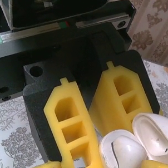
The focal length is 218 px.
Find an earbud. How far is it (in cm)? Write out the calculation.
Pixel: (128, 156)
Edge pixels: (116, 160), (145, 153)
Apparent size = √((145 − 116)² + (160 − 153)²) = 30 px
True size ≈ 1.4 cm
Depth = focal length × true size / apparent size = 218 × 1.4 / 30 = 10.2 cm
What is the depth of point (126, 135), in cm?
10.7
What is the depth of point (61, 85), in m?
0.104
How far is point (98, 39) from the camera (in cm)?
11.7
